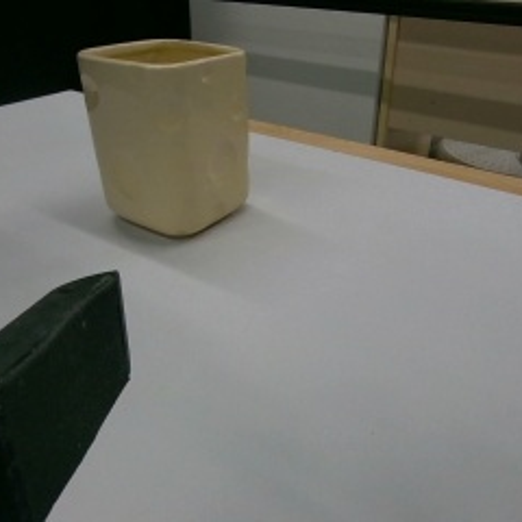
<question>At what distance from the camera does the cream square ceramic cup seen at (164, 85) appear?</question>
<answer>Around 25.3 centimeters</answer>
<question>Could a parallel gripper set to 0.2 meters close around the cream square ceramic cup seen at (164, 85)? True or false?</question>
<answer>True</answer>
